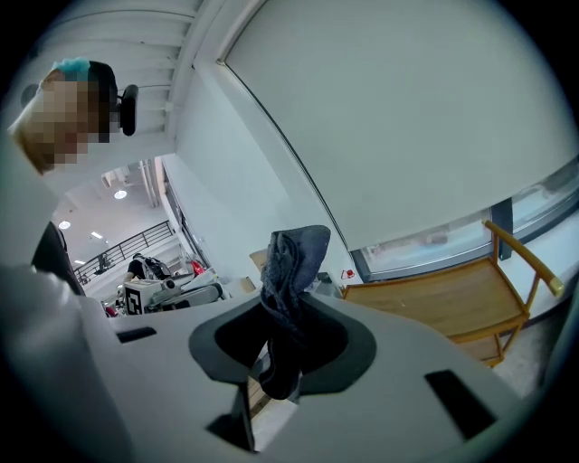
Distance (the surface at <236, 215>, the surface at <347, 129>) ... 36.3 inches
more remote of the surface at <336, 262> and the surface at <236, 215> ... The surface at <236, 215>
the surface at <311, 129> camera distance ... 24.8 inches
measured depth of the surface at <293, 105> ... 24.3 inches
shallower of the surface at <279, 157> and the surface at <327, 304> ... The surface at <327, 304>
